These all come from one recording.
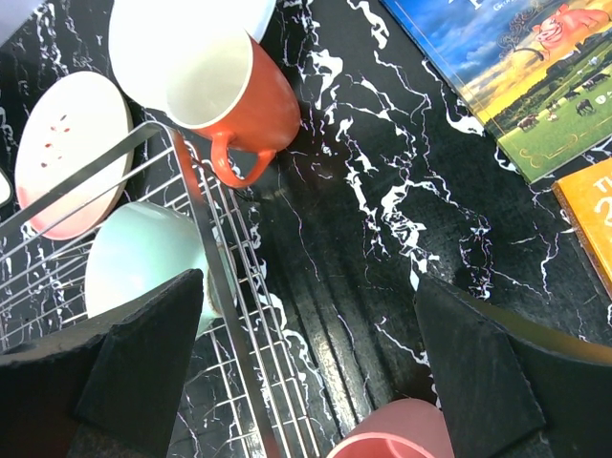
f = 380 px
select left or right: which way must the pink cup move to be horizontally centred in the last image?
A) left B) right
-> A) left
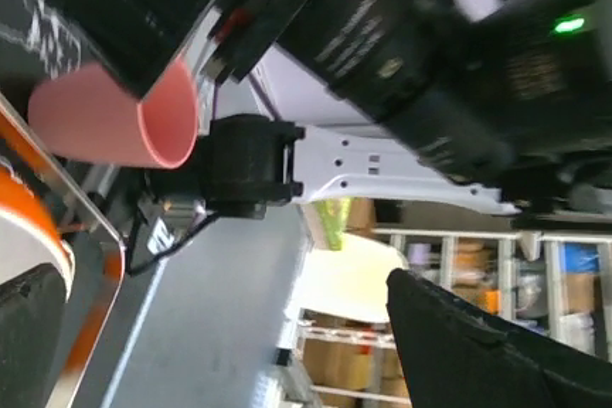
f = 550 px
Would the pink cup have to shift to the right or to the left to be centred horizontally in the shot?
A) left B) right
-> B) right
